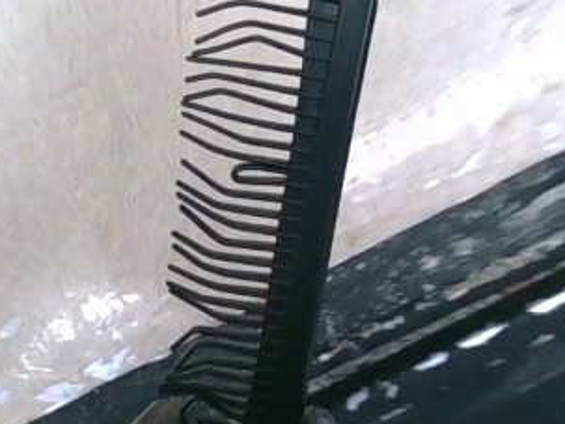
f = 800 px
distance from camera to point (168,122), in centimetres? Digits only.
17.7
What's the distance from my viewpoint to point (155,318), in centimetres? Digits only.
18.9
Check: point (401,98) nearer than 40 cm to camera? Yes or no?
Yes.
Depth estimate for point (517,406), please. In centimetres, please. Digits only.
20.3
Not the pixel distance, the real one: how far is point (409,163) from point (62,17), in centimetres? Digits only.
8.1
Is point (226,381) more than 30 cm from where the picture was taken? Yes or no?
No.
